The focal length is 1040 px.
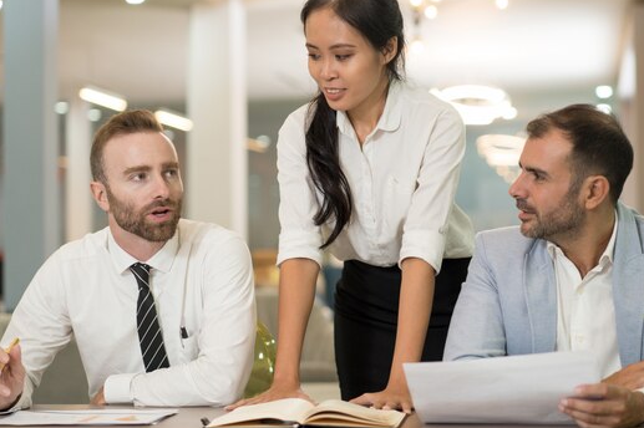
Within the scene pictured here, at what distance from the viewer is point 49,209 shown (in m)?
5.18

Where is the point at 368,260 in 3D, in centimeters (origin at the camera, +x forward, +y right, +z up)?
(260, 12, -12)

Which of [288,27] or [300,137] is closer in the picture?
[300,137]

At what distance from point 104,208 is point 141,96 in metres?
12.0

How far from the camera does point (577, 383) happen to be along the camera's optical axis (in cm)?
169

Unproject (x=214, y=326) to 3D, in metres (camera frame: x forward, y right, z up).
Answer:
(2.38, -0.24, -0.26)

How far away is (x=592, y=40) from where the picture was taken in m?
11.1

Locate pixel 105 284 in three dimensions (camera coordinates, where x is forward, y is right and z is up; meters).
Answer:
(2.49, -0.52, -0.17)

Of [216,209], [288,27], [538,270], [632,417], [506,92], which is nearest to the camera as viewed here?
[632,417]

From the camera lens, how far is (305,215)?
241 centimetres

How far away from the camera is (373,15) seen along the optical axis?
2.28 m

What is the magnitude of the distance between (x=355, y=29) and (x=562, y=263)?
673mm

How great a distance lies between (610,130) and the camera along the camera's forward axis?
2245mm

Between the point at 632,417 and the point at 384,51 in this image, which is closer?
the point at 632,417

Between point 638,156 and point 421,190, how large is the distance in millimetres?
7261

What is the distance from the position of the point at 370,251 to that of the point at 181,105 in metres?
12.7

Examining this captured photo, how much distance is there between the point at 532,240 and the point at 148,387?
88 cm

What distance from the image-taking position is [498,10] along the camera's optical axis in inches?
371

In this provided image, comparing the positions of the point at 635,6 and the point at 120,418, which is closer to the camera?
the point at 120,418

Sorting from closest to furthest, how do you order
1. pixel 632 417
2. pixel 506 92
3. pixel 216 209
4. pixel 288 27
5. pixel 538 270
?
pixel 632 417 < pixel 538 270 < pixel 216 209 < pixel 288 27 < pixel 506 92

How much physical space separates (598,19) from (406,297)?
27.6 ft

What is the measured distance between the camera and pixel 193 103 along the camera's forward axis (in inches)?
334

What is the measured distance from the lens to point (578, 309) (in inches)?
86.2
